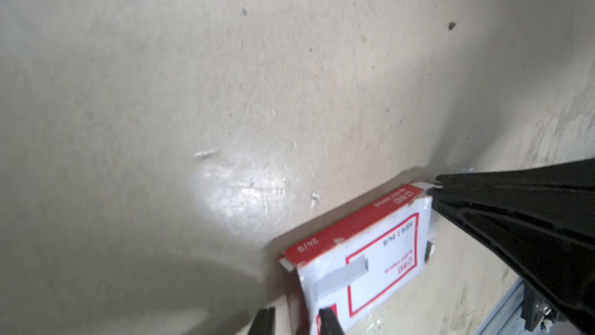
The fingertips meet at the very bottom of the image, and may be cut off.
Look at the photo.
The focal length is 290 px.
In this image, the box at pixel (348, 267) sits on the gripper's right.
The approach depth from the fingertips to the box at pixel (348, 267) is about 1.8 cm.
